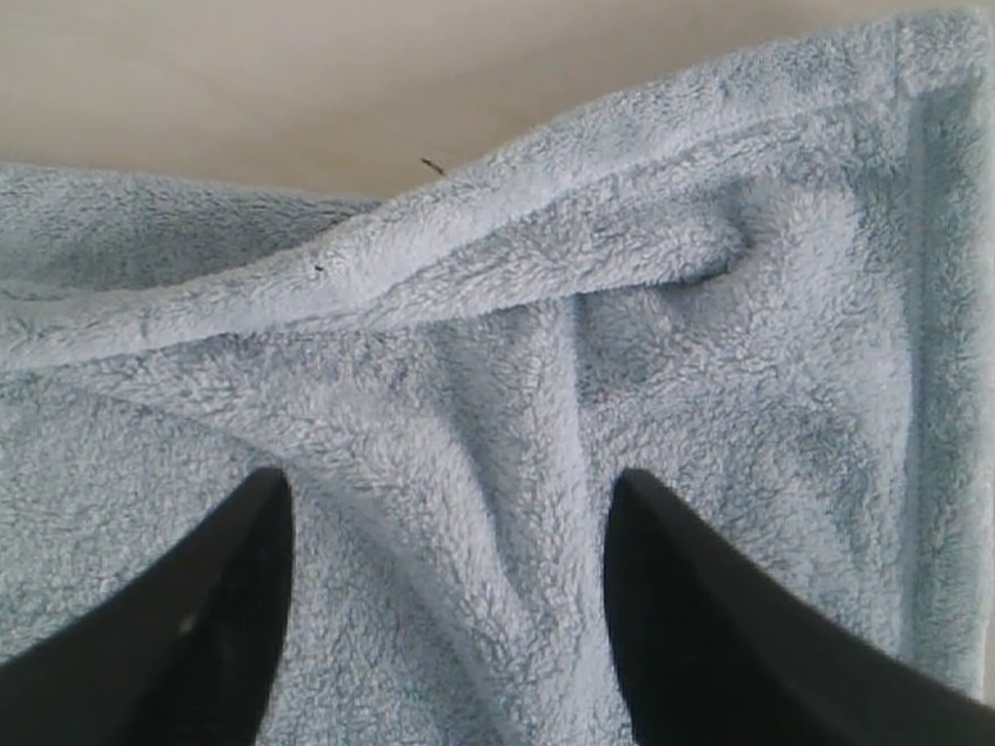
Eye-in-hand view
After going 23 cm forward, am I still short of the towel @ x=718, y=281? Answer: no
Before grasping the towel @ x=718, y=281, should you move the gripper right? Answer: yes
